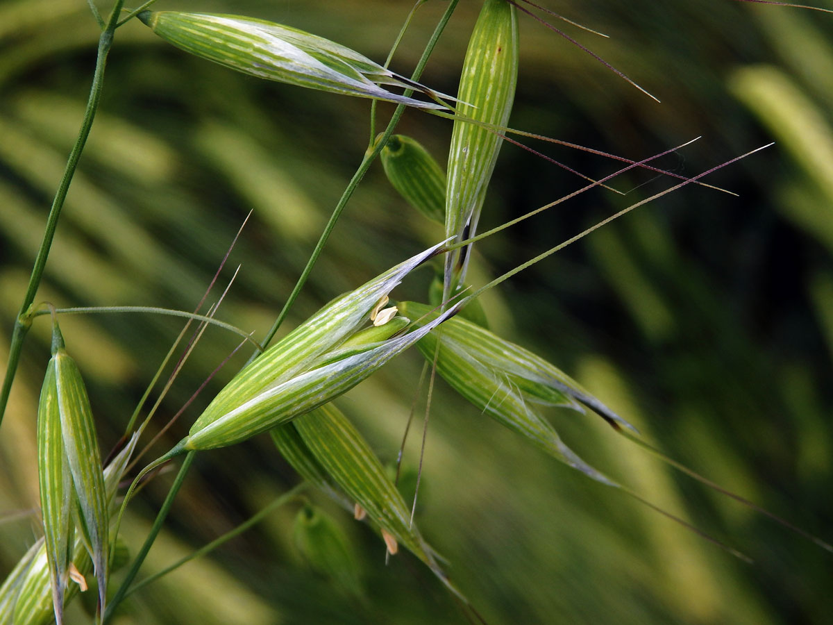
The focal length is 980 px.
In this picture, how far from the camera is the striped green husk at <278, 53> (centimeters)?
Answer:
8 cm
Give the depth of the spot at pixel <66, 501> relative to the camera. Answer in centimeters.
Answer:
8 cm
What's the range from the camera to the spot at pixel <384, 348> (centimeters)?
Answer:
8 cm
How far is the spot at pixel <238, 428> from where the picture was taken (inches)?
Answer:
3 in
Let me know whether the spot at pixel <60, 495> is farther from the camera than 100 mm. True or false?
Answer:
false
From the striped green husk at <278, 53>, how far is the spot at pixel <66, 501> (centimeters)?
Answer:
4 cm
